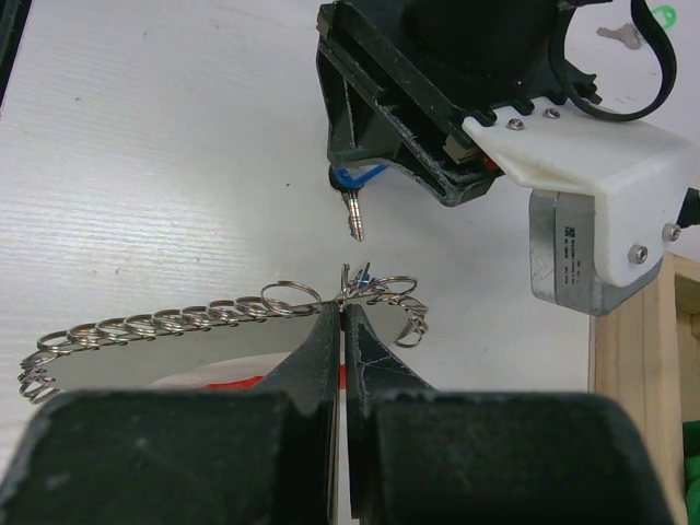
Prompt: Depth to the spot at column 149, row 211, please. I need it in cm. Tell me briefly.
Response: Depth: 23 centimetres.

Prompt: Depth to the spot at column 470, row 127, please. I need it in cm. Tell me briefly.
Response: Depth: 14 centimetres.

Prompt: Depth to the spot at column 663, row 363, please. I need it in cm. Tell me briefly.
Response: Depth: 25 centimetres.

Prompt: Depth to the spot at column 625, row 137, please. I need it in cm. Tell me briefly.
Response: Depth: 13 centimetres.

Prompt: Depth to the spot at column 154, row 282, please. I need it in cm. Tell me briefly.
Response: Depth: 22 centimetres.

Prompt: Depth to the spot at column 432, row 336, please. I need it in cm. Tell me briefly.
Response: Depth: 26 centimetres.

